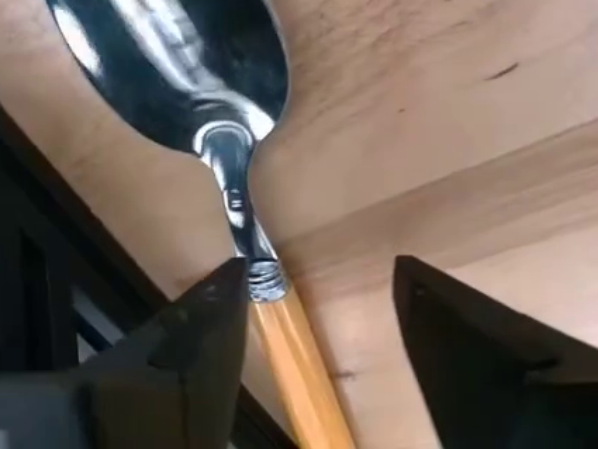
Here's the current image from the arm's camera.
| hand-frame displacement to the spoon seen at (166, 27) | 3.1 cm to the left / 5.7 cm up / 0.4 cm back |
